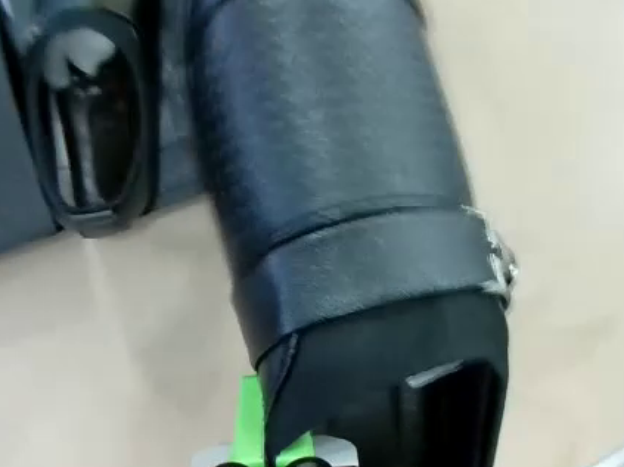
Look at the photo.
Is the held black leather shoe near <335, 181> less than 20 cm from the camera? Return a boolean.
True
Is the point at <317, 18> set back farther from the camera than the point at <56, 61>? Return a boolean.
False
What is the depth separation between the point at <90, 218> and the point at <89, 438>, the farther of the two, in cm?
12.6
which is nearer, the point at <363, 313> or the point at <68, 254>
point at <363, 313>
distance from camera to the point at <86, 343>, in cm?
40.8
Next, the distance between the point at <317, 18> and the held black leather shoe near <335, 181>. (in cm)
4.5
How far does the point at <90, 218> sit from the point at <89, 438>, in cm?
23.1
